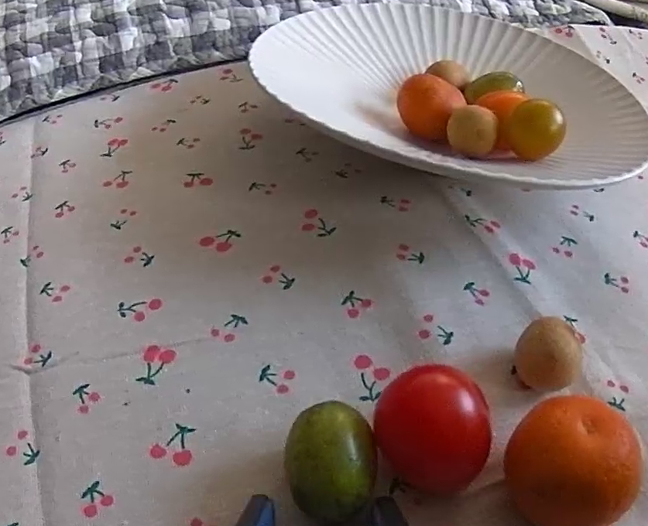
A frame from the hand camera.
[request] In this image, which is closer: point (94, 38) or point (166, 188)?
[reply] Looks like point (166, 188).
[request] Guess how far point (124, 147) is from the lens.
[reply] Its depth is about 12.2 inches.
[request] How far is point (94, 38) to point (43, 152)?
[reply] About 3.8 inches.
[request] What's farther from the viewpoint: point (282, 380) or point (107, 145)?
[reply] It would be point (107, 145).
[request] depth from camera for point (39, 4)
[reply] About 14.0 inches.
